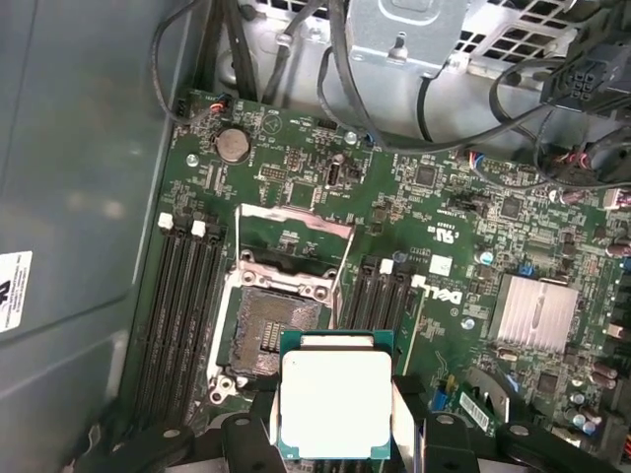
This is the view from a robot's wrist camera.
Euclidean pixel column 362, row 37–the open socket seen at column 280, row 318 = 16.6 centimeters.
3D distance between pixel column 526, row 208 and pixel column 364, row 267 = 11.5 centimeters.
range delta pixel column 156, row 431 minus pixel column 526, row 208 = -15.1 centimeters.
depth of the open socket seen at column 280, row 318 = 25.0 centimeters.
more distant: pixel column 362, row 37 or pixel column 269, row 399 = Pixel column 362, row 37.
